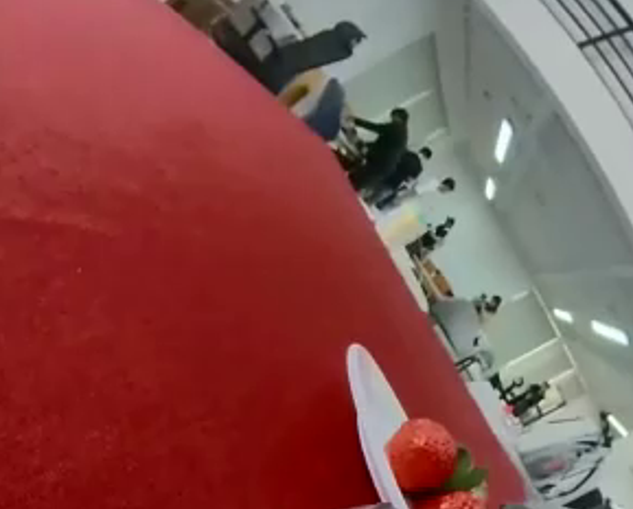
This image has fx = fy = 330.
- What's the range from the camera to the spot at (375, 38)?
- 3.78 metres
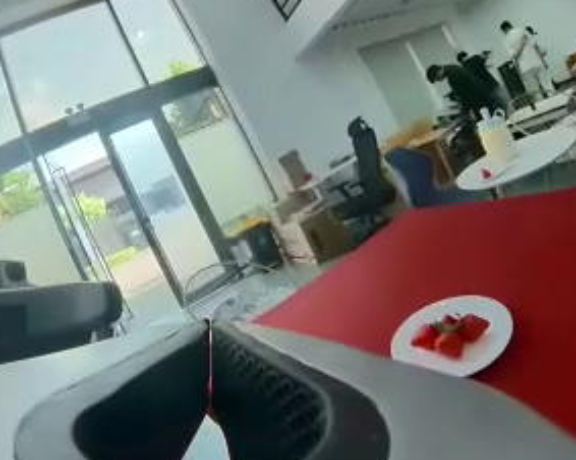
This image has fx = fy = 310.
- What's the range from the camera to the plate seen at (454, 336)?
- 0.36 metres
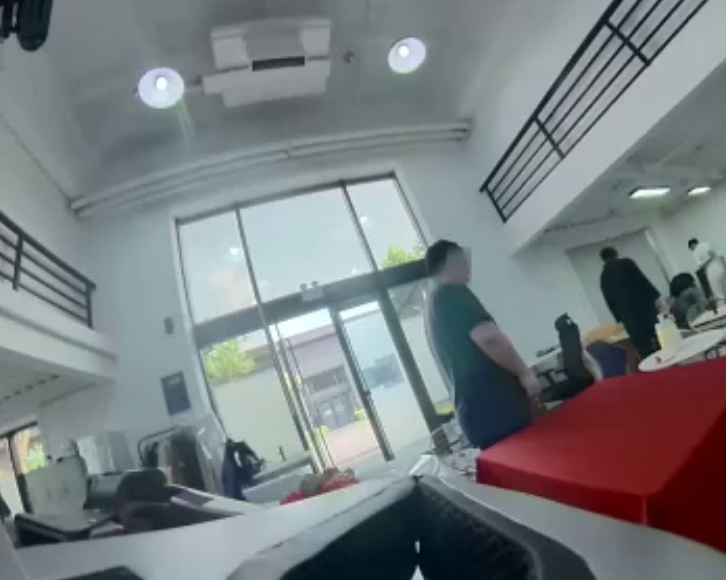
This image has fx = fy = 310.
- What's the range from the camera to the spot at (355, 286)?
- 4.29 metres
